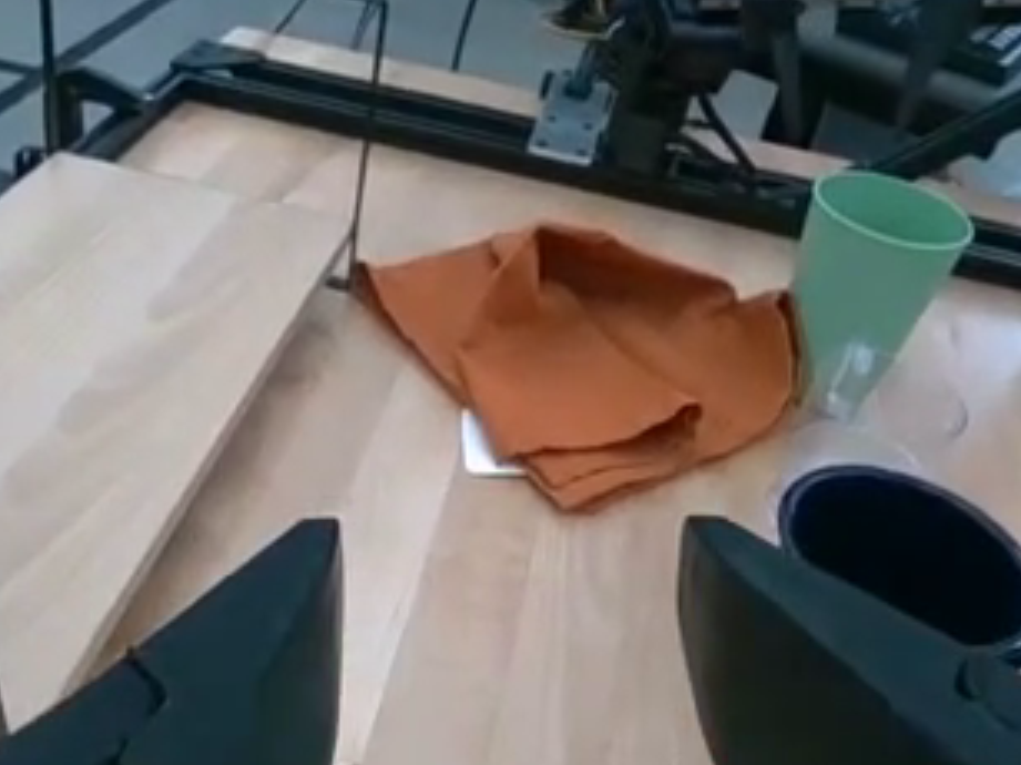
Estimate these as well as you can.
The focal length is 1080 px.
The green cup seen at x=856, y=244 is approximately 68mm in width.
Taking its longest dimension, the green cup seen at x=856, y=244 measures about 121mm.
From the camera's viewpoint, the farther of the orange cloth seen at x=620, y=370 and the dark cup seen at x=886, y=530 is the orange cloth.
